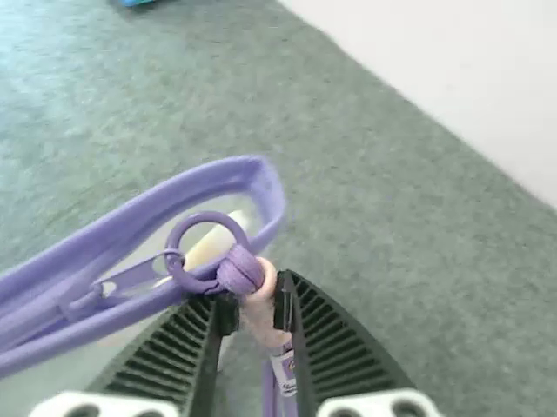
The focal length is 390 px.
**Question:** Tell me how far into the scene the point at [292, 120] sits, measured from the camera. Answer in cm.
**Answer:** The depth is 39.9 cm.

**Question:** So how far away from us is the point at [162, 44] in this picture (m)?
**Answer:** It's 0.414 m away.

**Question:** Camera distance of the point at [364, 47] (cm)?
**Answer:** Somewhere near 45.3 cm.

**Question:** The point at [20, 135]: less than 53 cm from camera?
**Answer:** yes

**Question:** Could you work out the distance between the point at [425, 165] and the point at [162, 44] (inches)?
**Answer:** Around 11.8 in, point to point.

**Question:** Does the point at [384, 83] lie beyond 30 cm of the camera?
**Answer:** yes

